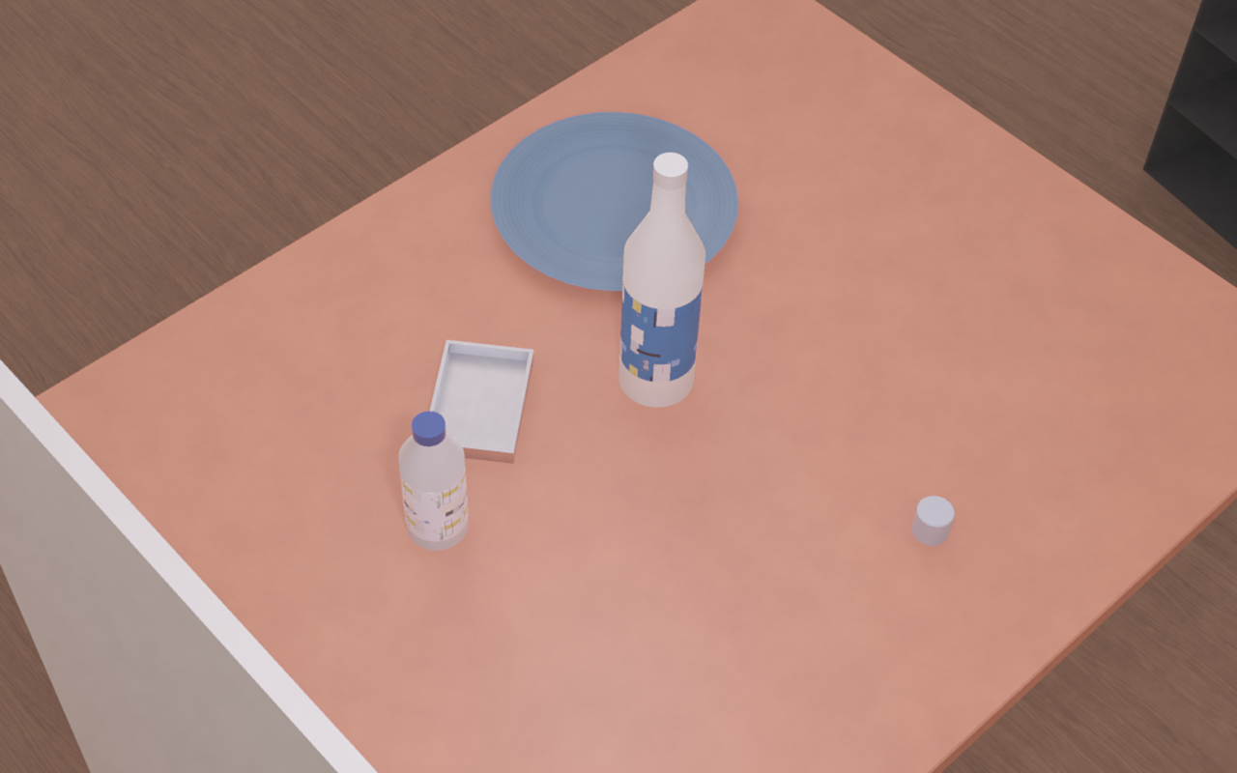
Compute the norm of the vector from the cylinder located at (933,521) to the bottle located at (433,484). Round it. 47 cm
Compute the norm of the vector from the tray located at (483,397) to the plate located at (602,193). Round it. 31 cm
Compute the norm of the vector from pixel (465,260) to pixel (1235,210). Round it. 177 cm
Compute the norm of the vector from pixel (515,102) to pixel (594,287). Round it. 148 cm
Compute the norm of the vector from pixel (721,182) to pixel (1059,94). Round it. 157 cm
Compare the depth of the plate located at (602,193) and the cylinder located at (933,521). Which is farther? The plate
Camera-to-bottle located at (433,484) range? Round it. 165 cm
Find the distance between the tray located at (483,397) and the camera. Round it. 184 cm
